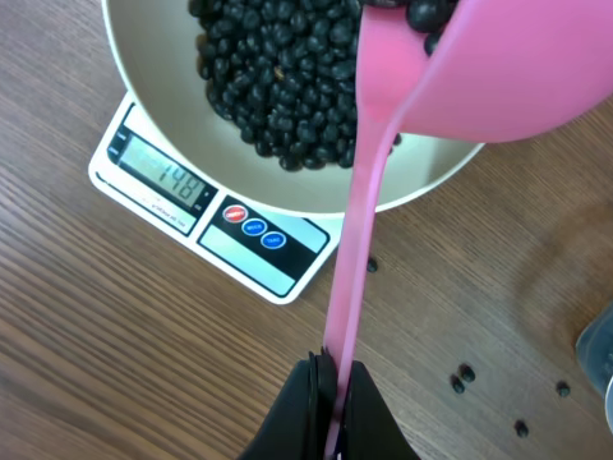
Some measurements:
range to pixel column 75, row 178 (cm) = 27.8
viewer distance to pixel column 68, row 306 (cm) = 29.8
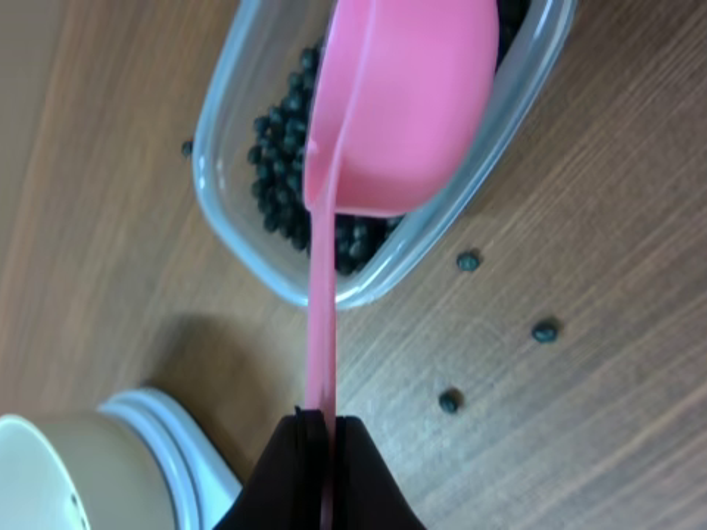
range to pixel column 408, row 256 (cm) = 16.8
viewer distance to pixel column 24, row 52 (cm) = 39.8
